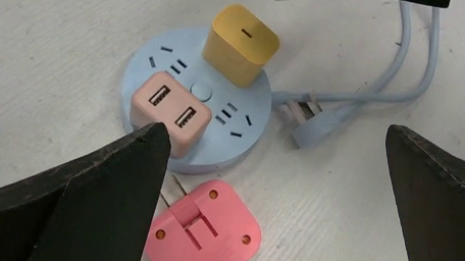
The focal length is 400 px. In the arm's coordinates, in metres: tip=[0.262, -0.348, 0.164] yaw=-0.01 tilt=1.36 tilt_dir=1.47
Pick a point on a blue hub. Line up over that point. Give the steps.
Blue hub: at (143, 61)
Going straight down, the gripper lands at: (209, 199)
Error right in the image ≈ -0.055 m
Error up in the image ≈ 0.082 m
Image right, in the arm's axes = (cos(yaw), sin(yaw)) = (cos(-0.01), sin(-0.01)) = (1.000, -0.010)
Image up, in the arm's axes = (-sin(yaw), cos(yaw)) = (0.010, 1.000)
Move = error right * image right + error up * image up = -0.055 * (1.000, -0.010) + 0.082 * (0.010, 1.000) = (-0.054, 0.083) m
Goal = tip + move = (0.262, -0.348) + (-0.054, 0.083) = (0.208, -0.265) m
Length of the move = sqrt((-0.054)^2 + 0.083^2) = 0.099 m
Lined up before moving (within 0.02 m)? 0.099 >= 0.02, so no
